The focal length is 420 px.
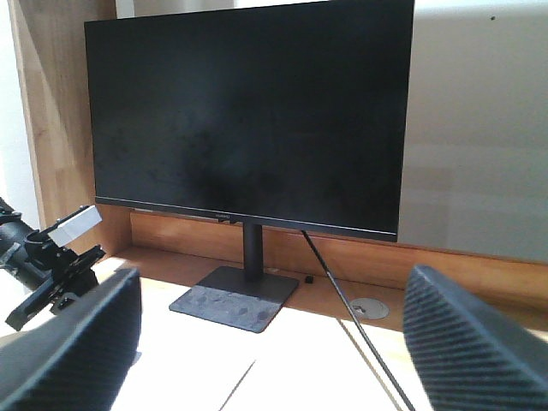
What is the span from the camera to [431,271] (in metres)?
0.115

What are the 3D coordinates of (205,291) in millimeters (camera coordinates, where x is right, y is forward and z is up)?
(-122, 756, -180)

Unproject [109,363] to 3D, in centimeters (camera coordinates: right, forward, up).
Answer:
(-3.7, 9.6, -3.9)

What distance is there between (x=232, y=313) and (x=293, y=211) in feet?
0.664

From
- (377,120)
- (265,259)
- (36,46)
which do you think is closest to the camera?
(377,120)

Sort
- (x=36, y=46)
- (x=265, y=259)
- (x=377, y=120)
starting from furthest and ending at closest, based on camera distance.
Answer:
(x=265, y=259) > (x=36, y=46) > (x=377, y=120)

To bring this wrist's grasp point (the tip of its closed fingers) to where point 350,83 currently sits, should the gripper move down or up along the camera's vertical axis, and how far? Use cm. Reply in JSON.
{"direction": "up", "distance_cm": 17.4}

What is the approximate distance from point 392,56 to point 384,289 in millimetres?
424

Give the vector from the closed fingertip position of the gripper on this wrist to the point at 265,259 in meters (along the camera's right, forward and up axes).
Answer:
(-0.015, 0.741, -0.109)

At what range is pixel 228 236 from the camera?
89.1cm

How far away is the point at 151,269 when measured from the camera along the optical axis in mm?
874

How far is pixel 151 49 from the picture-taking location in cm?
67.9

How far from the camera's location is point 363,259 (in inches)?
30.96

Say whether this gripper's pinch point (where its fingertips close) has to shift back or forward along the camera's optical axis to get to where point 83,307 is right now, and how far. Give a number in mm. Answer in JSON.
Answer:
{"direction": "back", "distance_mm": 30}

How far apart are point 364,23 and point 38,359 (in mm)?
558

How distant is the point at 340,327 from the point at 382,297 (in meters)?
0.126

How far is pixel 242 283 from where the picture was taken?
2.563 feet

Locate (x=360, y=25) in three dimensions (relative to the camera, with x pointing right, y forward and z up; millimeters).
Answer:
(112, 549, 216)

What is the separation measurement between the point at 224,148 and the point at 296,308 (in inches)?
11.51

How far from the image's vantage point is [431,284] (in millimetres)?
104

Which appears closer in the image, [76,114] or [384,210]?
[384,210]

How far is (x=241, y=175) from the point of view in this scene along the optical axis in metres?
0.654

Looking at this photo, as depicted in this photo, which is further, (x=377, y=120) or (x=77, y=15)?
(x=77, y=15)

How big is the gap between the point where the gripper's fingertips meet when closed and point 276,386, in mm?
461

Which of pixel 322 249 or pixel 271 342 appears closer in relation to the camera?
pixel 271 342

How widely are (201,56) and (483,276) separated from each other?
22.94 inches

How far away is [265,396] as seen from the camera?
0.512 meters
